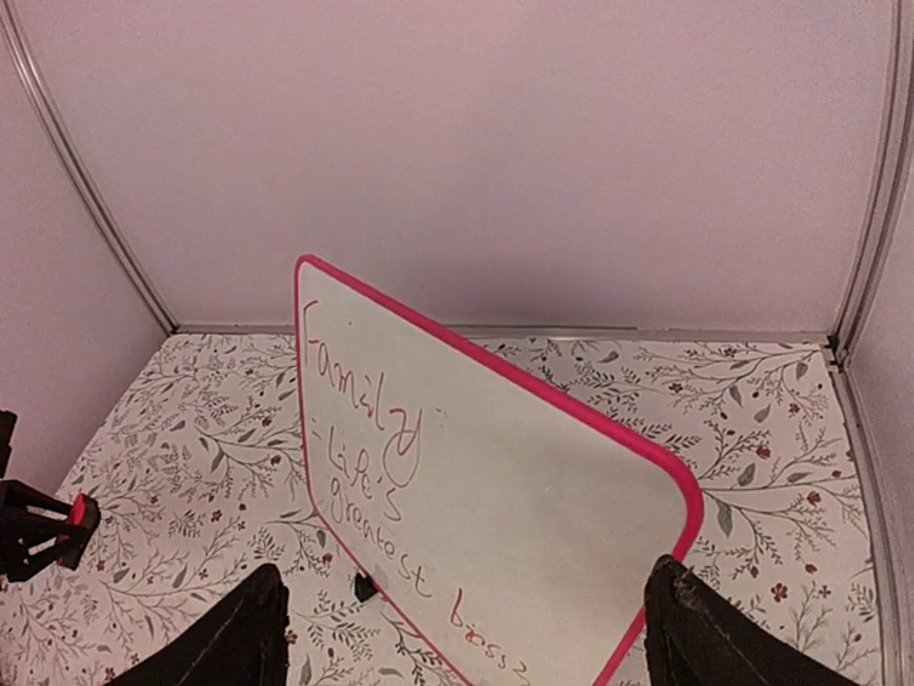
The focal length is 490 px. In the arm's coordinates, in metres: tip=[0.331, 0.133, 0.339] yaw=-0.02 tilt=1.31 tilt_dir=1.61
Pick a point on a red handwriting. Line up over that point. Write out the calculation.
Red handwriting: at (496, 653)
Spot straight below the gripper: below the image
Gap right in the image: about -0.031 m
Gap up in the image: about 0.039 m
Image right, in the arm's axes = (cos(yaw), sin(yaw)) = (cos(-0.02), sin(-0.02)) = (1.000, -0.020)
Image up, in the arm's axes = (-sin(yaw), cos(yaw)) = (0.020, 1.000)
Move = gap right * image right + gap up * image up = -0.031 * (1.000, -0.020) + 0.039 * (0.020, 1.000) = (-0.030, 0.040) m
Target = tip + move = (0.331, 0.133) + (-0.030, 0.040) = (0.301, 0.173) m
Distance to move = sqrt((-0.030)^2 + 0.040^2) = 0.050 m
Lined up already (within 0.02 m)? 0.050 >= 0.02, so no
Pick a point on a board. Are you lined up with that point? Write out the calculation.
Board: at (506, 515)
Spot straight below the gripper: below the image
Gap right in the image: about -0.005 m
Gap up in the image: about 0.088 m
Image right, in the arm's axes = (cos(yaw), sin(yaw)) = (cos(-0.02), sin(-0.02)) = (1.000, -0.020)
Image up, in the arm's axes = (-sin(yaw), cos(yaw)) = (0.020, 1.000)
Move = gap right * image right + gap up * image up = -0.005 * (1.000, -0.020) + 0.088 * (0.020, 1.000) = (-0.003, 0.088) m
Target = tip + move = (0.331, 0.133) + (-0.003, 0.088) = (0.328, 0.221) m
Distance to move = sqrt((-0.003)^2 + 0.088^2) = 0.088 m
Lined up (within 0.02 m)? 0.088 >= 0.02, so no
